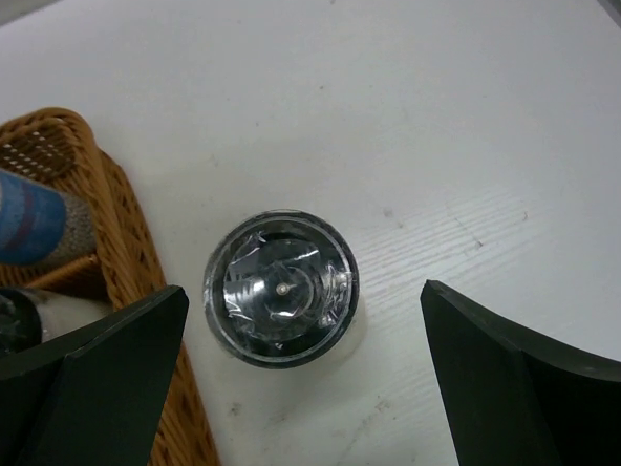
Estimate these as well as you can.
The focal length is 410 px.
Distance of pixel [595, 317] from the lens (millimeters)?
~258 mm
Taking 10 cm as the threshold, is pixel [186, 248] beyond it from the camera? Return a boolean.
true
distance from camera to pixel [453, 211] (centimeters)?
~29.2 cm
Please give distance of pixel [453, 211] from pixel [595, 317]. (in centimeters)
~11.2 cm
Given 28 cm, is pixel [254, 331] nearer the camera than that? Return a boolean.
true
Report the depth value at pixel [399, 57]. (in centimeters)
~33.7 cm
